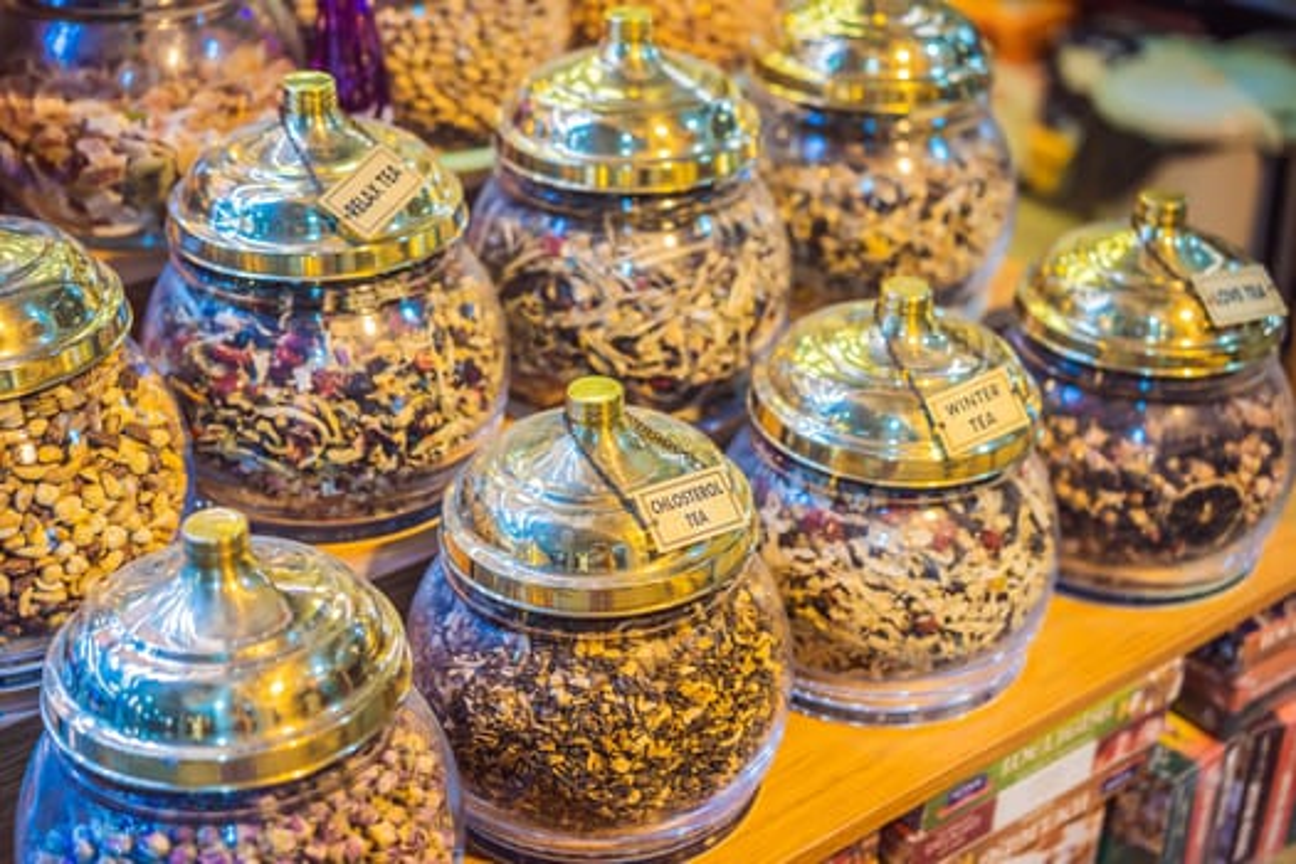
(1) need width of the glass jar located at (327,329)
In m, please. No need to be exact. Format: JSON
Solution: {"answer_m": 0.18}
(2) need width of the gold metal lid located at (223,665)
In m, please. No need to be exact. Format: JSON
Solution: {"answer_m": 0.16}
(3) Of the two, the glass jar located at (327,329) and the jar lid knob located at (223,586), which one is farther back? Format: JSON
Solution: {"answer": "glass jar"}
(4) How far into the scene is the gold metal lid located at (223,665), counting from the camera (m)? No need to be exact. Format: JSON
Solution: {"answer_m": 1.07}
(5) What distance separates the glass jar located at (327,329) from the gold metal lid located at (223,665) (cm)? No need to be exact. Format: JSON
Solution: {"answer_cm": 26}
